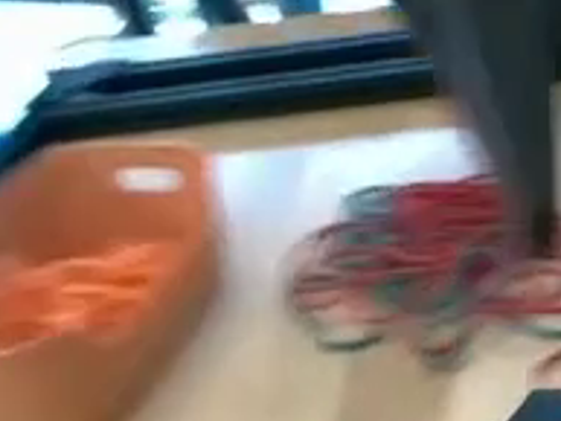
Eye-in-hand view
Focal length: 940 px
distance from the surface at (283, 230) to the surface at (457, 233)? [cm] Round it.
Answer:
10 centimetres
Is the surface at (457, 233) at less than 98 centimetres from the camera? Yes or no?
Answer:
Yes
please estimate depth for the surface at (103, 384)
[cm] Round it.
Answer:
39 centimetres
